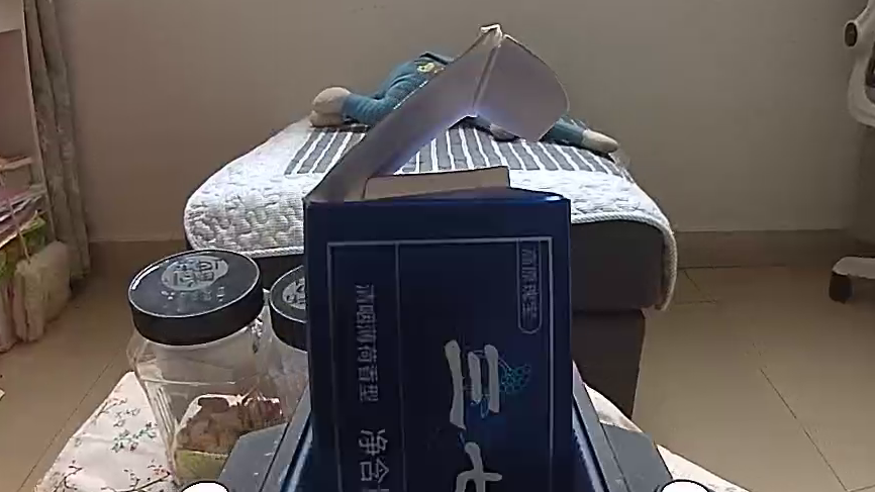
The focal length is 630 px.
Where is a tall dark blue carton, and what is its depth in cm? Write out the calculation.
Location: (438, 282)
Endpoints: (312, 406), (570, 401)
Apparent size = √((570 − 312)² + (406 − 401)²) = 258 px
True size ≈ 4.0 cm
Distance = focal length × true size ÷ apparent size = 630 × 4.0 ÷ 258 = 9.8 cm
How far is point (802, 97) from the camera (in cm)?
123.8
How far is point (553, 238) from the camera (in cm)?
9.5
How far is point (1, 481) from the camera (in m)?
0.704
